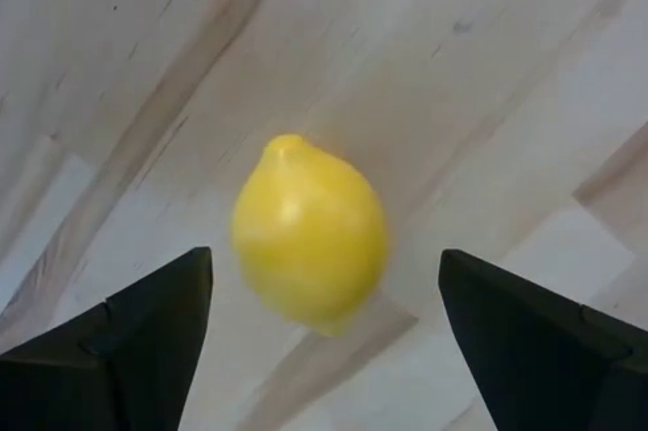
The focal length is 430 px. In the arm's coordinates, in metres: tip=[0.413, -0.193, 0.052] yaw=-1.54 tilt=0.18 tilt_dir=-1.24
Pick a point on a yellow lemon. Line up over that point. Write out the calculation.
Yellow lemon: pixel (310, 232)
Where the gripper would land: (325, 271)
Gap right in the image ≈ -0.005 m
Gap up in the image ≈ 0.012 m
Image right, in the arm's axes = (cos(yaw), sin(yaw)) = (cos(-1.54), sin(-1.54)) = (0.031, -1.000)
Image up, in the arm's axes = (-sin(yaw), cos(yaw)) = (1.000, 0.031)
Move = gap right × image right + gap up × image up = -0.005 × (0.031, -1.000) + 0.012 × (1.000, 0.031) = (0.012, 0.005) m
Target = tip + move = (0.413, -0.193) + (0.012, 0.005) = (0.425, -0.188) m
Length of the move = √(0.012² + 0.005²) = 0.013 m
Lined up before the move (within 0.02 m)? 0.013 < 0.02, so yes
